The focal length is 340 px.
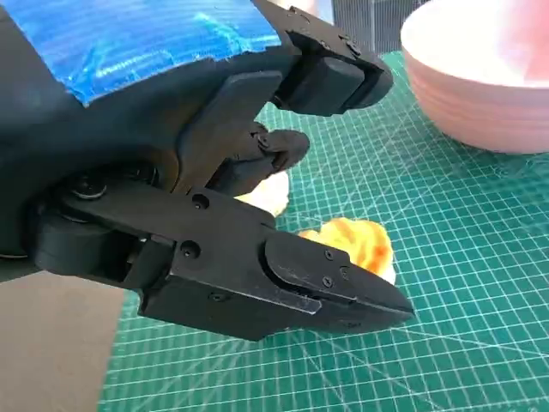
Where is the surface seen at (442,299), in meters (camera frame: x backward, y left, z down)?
(-0.222, -0.112, 0.061)

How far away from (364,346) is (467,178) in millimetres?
170

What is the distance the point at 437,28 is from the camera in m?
0.315

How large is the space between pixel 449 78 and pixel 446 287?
0.150 metres

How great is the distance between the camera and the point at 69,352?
256 mm

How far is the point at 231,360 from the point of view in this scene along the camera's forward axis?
22.6cm

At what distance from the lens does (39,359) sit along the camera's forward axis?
258mm

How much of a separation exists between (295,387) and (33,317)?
235 millimetres

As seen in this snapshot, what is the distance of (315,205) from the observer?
30.1cm

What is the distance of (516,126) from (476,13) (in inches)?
6.12

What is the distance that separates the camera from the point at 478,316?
21.0 cm

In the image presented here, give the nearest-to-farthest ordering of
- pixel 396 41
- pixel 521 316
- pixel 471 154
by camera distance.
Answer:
pixel 521 316, pixel 471 154, pixel 396 41

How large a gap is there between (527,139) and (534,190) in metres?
0.045

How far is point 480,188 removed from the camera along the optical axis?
274mm

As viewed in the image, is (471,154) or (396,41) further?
(396,41)

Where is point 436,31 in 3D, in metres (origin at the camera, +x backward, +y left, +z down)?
(-0.315, -0.154, -0.167)

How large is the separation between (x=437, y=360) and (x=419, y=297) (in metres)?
0.041

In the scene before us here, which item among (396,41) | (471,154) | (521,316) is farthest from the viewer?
(396,41)

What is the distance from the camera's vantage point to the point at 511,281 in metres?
0.220

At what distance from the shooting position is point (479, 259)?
234mm

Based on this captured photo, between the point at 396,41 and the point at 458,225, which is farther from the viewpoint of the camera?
the point at 396,41

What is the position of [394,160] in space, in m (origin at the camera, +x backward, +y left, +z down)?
(-0.317, -0.114, -0.045)

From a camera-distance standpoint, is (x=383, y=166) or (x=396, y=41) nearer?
(x=383, y=166)
